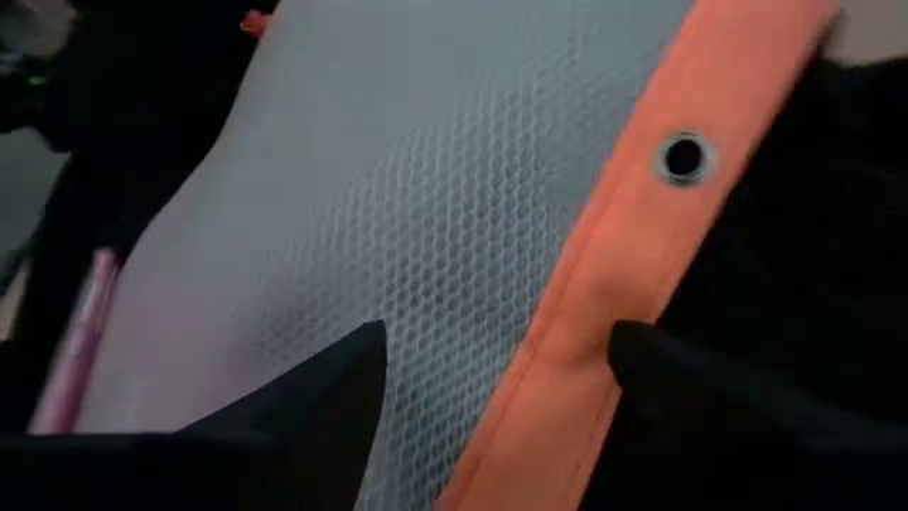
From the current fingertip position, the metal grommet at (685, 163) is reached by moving 4.2 cm to the right, 3.9 cm up and 1.0 cm forward.
